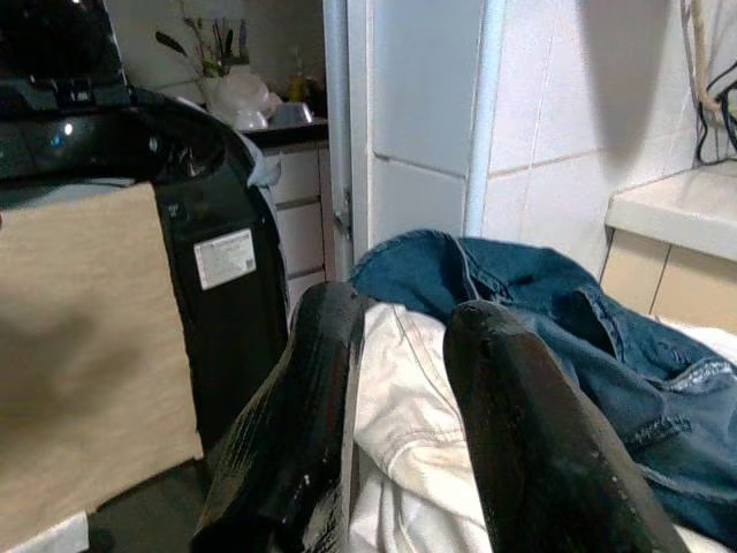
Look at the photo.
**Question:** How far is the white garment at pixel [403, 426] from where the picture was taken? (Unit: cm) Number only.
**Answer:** 26.4

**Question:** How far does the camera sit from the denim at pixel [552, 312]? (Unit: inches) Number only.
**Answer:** 14.4

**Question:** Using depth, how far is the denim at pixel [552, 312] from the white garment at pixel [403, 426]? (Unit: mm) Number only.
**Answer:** 171

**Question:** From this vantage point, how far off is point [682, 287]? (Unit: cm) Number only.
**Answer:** 46.0

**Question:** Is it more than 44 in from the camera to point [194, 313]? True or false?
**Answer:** False

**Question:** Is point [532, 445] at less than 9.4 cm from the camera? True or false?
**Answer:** True

